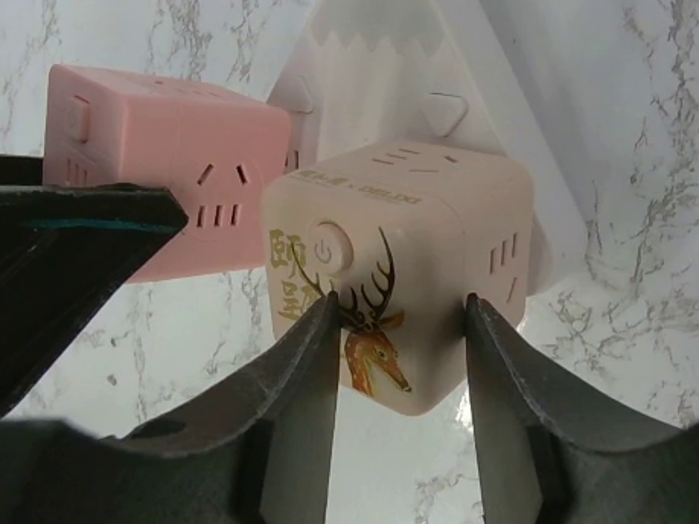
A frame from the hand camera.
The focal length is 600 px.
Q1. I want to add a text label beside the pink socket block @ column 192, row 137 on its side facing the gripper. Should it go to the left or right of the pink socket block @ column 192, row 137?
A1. right

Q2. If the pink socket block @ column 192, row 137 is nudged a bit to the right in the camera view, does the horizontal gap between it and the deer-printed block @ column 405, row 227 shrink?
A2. yes

